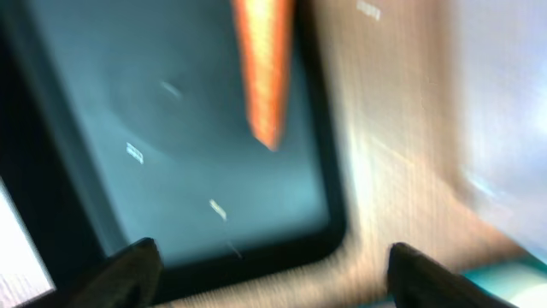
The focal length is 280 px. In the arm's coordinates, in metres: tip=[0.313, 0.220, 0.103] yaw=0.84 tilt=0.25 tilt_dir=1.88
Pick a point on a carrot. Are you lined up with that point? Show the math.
Carrot: pixel (262, 18)
Going straight down, the gripper lands at: (254, 166)
Gap right in the image ≈ 0.004 m
Gap up in the image ≈ 0.093 m
Image right, in the arm's axes = (cos(yaw), sin(yaw)) = (cos(0.84), sin(0.84)) = (0.667, 0.745)
Image up, in the arm's axes = (-sin(yaw), cos(yaw)) = (-0.745, 0.667)
Move = gap right · image right + gap up · image up = 0.004 · (0.667, 0.745) + 0.093 · (-0.745, 0.667) = (-0.067, 0.065) m
Goal = tip + move = (0.313, 0.220) + (-0.067, 0.065) = (0.246, 0.285) m
Length of the move = √((-0.067)² + 0.065²) = 0.093 m
Lined up (within 0.02 m)? 0.093 ≥ 0.02, so no
